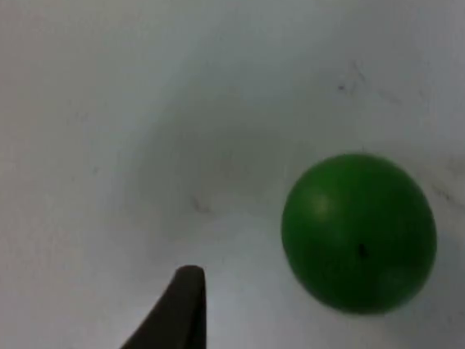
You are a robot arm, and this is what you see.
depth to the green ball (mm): 135
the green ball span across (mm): 43
